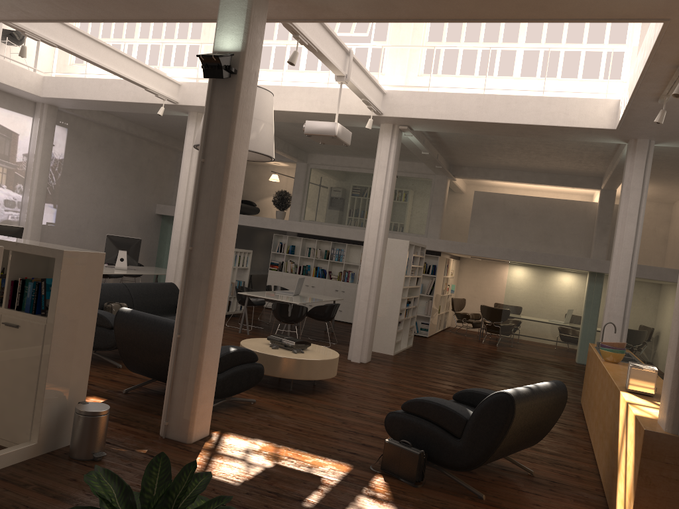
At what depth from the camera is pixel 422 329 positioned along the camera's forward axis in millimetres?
18085

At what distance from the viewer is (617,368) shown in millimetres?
8127

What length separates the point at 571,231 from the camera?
17433 mm

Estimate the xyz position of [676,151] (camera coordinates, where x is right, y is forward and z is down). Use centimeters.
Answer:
(715, 1249, -219)

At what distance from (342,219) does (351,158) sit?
2.01m

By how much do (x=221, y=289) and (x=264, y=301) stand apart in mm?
8676

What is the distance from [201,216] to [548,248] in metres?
13.7

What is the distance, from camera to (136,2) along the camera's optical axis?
7416mm

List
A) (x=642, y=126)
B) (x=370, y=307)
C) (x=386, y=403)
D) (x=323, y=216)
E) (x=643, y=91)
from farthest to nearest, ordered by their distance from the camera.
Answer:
(x=323, y=216)
(x=370, y=307)
(x=642, y=126)
(x=386, y=403)
(x=643, y=91)

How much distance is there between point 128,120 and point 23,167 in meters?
3.77

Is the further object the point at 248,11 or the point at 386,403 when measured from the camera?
the point at 386,403

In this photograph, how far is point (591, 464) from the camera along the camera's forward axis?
748 cm

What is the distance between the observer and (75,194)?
17.1 metres

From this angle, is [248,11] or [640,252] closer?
[248,11]

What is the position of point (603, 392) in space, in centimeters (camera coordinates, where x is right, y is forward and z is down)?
(354, 790, 186)

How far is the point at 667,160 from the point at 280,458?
11653 millimetres

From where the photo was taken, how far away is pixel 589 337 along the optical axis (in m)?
16.2

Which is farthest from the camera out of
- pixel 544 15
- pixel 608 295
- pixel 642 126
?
pixel 608 295

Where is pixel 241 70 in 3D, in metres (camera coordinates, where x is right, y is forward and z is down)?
(-1.04, 6.22, -1.95)

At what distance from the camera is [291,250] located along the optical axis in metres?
19.4

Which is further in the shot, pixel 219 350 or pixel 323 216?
pixel 323 216

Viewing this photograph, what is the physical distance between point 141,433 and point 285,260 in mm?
13184

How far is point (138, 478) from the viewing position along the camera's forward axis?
17.2ft
